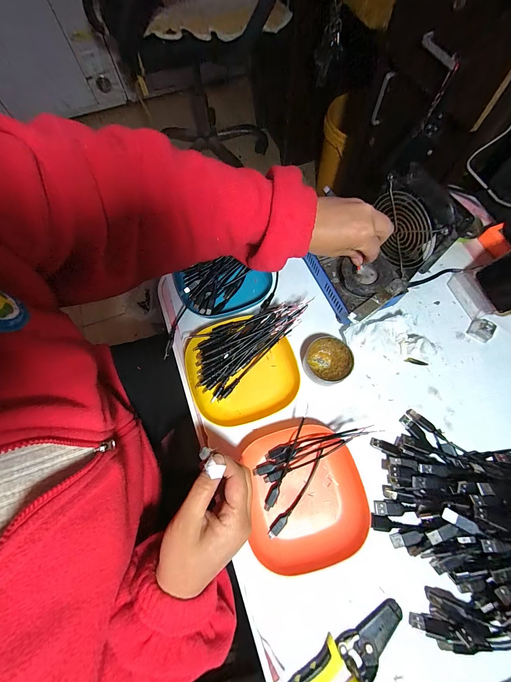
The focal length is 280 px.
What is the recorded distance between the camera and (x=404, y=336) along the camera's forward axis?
387mm

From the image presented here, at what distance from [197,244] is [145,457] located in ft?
0.984

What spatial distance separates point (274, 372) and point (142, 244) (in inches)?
9.01

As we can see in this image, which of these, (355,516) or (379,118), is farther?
(379,118)

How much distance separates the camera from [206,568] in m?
0.232

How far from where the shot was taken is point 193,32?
709 mm

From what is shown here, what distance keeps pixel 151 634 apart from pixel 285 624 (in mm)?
193

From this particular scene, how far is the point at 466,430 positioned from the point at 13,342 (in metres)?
0.492

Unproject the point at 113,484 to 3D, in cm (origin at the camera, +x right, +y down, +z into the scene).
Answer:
(-13.1, 13.2, 25.4)

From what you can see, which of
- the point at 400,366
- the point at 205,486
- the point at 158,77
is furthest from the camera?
the point at 158,77

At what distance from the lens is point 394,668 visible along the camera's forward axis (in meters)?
0.277

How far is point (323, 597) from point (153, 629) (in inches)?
9.23

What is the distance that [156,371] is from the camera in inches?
20.93

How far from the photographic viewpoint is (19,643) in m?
0.160

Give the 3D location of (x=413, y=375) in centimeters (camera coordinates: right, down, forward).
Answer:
(22.2, 4.9, 38.5)

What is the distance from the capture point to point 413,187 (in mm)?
382

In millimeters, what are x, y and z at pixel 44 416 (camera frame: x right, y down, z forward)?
(-155, 55, 202)

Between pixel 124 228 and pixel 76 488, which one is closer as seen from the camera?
pixel 76 488

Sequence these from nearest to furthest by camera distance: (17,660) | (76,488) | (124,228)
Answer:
1. (17,660)
2. (76,488)
3. (124,228)

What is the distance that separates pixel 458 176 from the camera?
516 mm

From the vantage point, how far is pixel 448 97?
0.470m

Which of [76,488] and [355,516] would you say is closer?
[76,488]

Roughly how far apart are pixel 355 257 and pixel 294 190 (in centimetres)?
12.3
